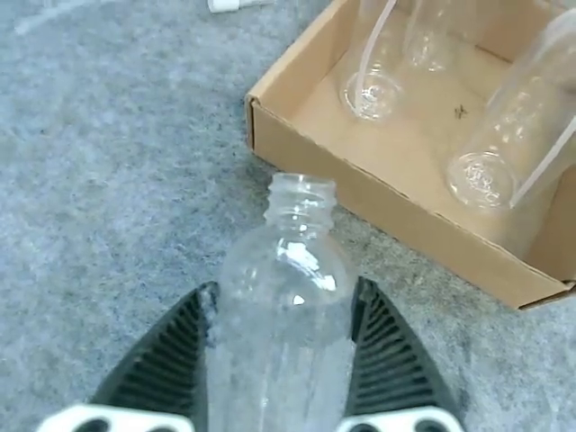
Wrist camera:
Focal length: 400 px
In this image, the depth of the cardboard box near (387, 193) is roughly 16.6 cm.
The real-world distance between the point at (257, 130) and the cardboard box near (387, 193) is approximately 6.6 cm.
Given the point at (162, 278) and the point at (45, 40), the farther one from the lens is the point at (45, 40).
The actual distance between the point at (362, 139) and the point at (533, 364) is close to 13.1 cm.
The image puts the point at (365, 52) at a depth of 23.7 cm.
